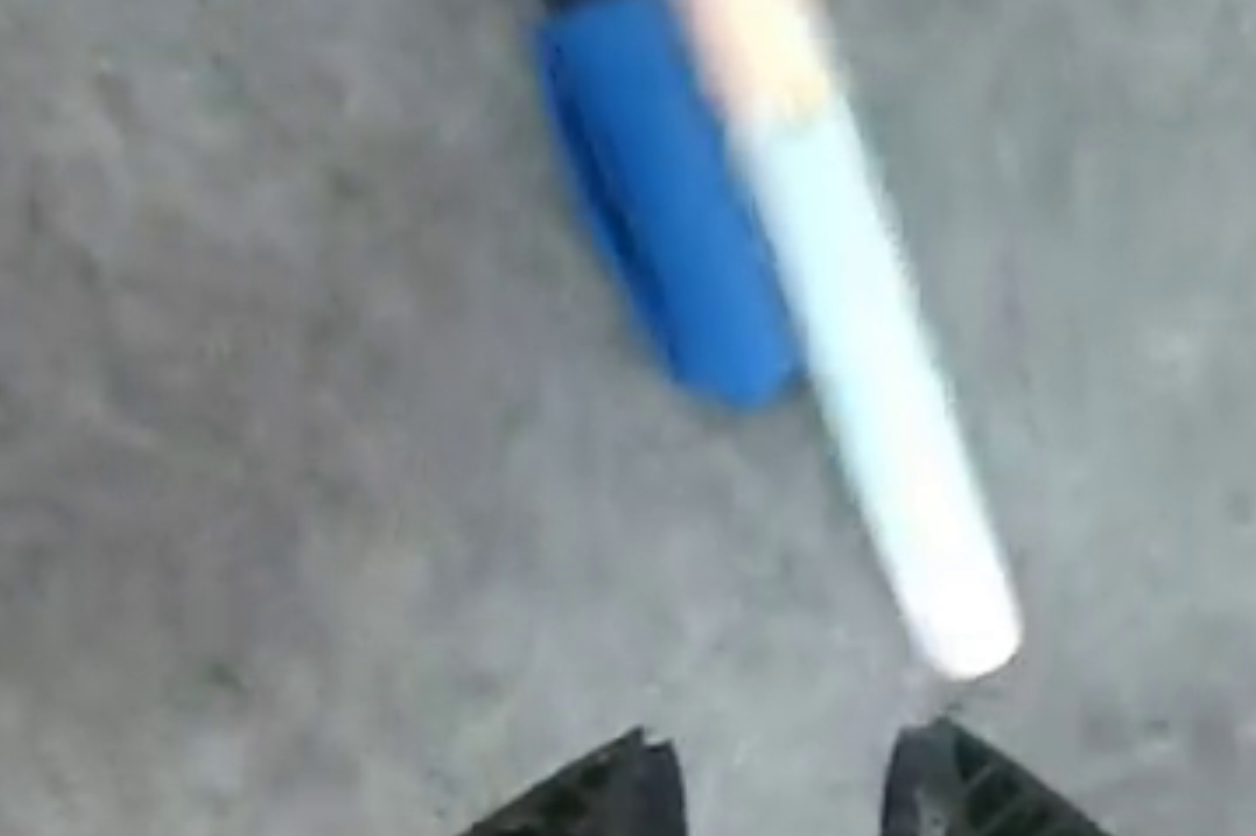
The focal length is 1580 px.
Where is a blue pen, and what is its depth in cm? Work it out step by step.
Position in the image: (662, 204)
Edges: (548, 108), (687, 51)
Size in the image = sqrt((687 - 548)^2 + (108 - 51)^2) = 150 px
Physical size ≈ 1.5 cm
Distance from the camera = focal length * physical size / size in the image = 1580 * 1.5 / 150 = 15.8 cm
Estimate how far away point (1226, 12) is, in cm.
15.3
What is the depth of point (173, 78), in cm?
15.0
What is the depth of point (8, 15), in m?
0.148
